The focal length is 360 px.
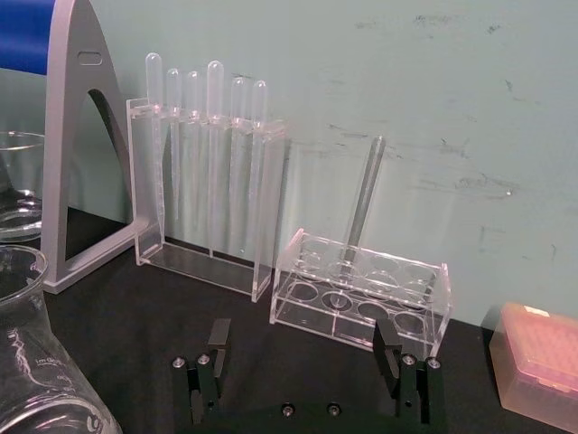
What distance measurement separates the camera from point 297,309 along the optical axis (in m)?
0.36

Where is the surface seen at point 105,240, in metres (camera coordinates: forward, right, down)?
(0.429, -0.220, 0.028)

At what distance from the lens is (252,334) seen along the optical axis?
33.5cm

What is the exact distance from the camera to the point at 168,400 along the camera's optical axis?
266mm

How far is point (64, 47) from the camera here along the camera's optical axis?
306mm

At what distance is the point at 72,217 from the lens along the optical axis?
0.51 meters

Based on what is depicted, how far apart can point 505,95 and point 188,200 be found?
35.3 cm

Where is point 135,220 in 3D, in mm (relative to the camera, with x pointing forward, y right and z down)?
(392, -167, 3)

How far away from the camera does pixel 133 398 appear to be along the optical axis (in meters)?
0.26

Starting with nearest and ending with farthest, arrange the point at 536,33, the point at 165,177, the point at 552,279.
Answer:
the point at 536,33 → the point at 552,279 → the point at 165,177

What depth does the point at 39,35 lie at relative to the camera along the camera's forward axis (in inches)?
12.64

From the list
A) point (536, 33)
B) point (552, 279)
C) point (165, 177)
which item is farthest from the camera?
point (165, 177)

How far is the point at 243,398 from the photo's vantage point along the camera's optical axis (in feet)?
0.90

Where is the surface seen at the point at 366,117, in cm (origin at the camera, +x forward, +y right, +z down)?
(34.2, 7.6, -9.5)

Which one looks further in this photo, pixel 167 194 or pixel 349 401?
pixel 167 194

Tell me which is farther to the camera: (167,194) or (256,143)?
(167,194)

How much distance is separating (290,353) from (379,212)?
0.548ft

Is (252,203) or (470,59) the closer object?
(470,59)

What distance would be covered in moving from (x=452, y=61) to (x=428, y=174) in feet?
0.33

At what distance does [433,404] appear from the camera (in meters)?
0.12

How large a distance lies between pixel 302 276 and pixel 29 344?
0.905 feet

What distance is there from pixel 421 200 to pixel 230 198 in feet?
0.70

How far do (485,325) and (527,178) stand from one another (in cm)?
16.2
